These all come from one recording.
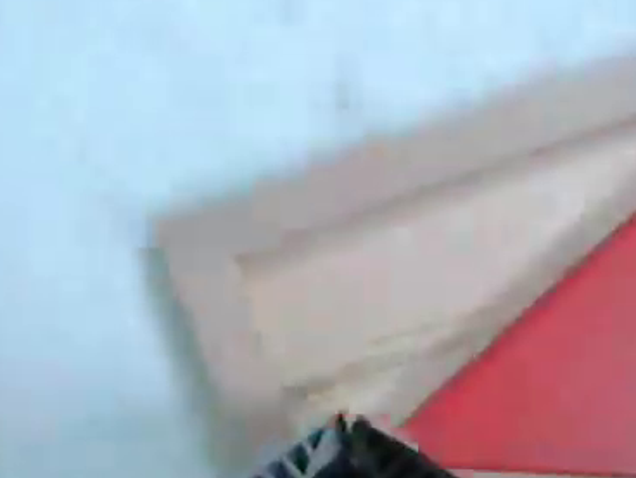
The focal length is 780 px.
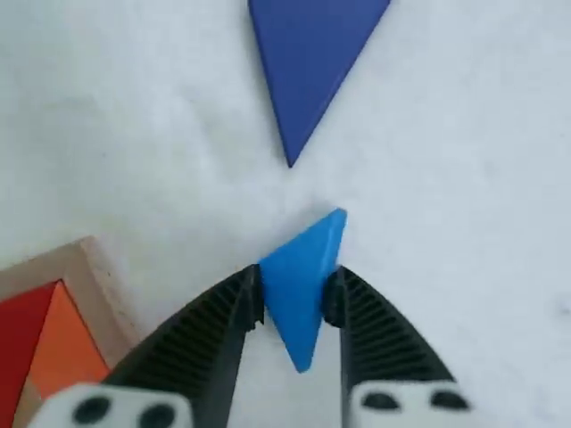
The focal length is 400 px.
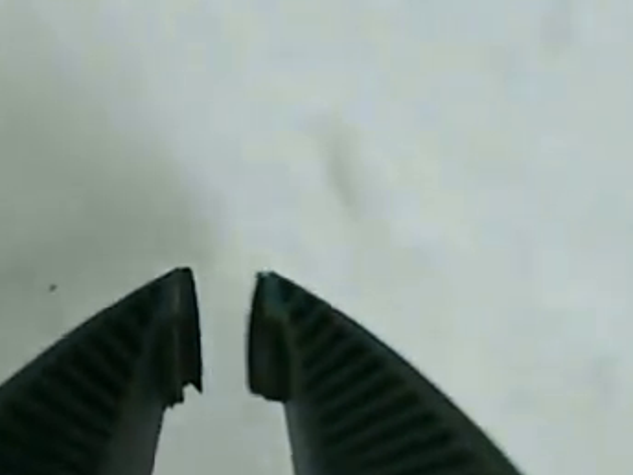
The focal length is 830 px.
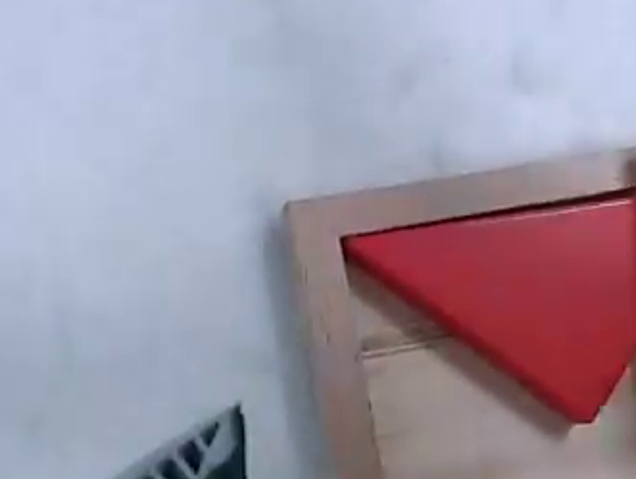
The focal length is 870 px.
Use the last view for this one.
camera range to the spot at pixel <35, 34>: 17.5 cm.
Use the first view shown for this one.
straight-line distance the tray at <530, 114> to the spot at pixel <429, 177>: 1.9 cm.
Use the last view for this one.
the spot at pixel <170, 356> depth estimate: 17.2 cm.
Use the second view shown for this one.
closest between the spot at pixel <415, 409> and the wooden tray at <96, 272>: The spot at pixel <415, 409>.
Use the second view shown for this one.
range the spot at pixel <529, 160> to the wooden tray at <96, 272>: 13.7 cm.
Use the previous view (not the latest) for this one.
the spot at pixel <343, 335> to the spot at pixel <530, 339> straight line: 5.4 cm.
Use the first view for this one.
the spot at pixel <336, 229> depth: 11.7 cm.
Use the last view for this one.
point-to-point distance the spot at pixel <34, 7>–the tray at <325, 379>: 9.5 cm.
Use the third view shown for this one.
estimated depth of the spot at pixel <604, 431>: 16.5 cm.
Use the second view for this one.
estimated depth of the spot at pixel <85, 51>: 12.2 cm.
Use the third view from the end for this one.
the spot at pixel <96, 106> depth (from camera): 12.5 cm.
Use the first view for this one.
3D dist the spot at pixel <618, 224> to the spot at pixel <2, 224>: 9.4 cm.
